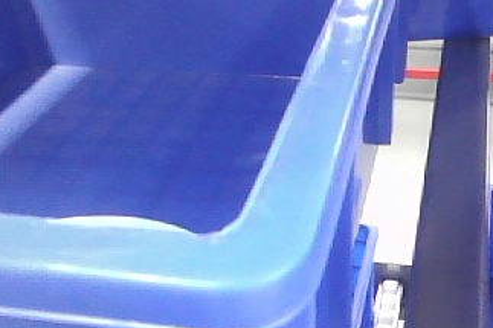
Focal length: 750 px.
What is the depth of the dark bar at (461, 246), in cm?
38.0
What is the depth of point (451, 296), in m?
0.346
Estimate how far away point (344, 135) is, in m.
0.192
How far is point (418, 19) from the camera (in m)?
0.601
